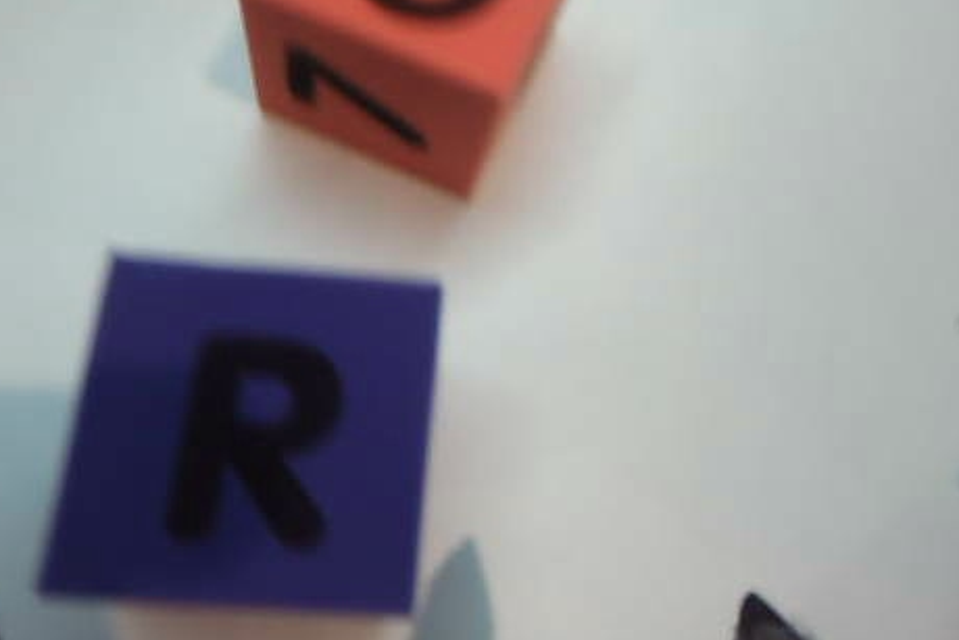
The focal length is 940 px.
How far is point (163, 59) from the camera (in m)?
0.210
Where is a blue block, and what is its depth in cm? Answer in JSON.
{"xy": [247, 459], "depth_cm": 13.3}
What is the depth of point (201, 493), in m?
0.131
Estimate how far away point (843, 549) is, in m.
0.190
